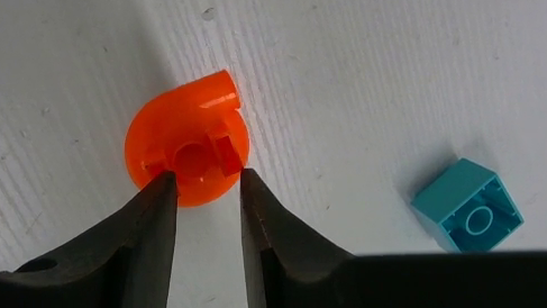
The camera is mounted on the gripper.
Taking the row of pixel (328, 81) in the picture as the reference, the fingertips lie below it.
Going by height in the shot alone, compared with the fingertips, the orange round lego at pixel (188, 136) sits higher.
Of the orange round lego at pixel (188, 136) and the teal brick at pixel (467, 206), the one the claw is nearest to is the orange round lego.
